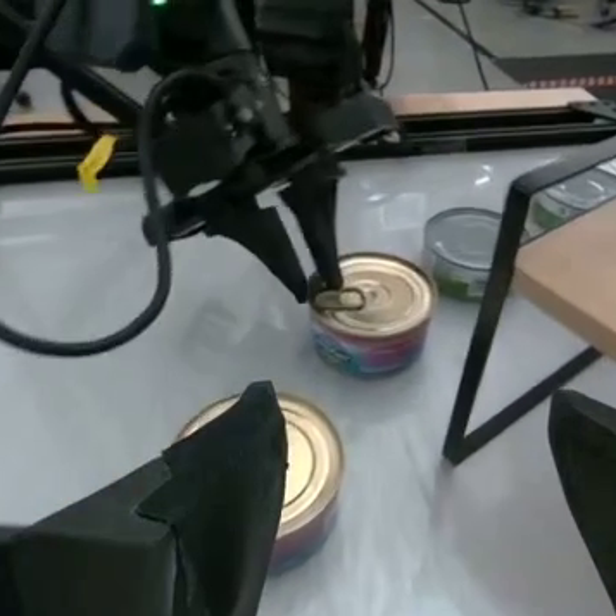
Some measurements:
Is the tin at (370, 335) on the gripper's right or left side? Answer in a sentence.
Aligning the TCP with the tin at (370, 335) requires a shift to the left.
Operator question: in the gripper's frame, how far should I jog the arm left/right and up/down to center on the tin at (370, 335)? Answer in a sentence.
In gripper coordinates, pointing the fingers straight at the tin at (370, 335) calls for a shift of 0.011 m to the left and 0.082 m down.
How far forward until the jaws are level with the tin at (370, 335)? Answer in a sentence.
The along-axis distance from the fingertips to the tin at (370, 335) works out to 0.230 m.
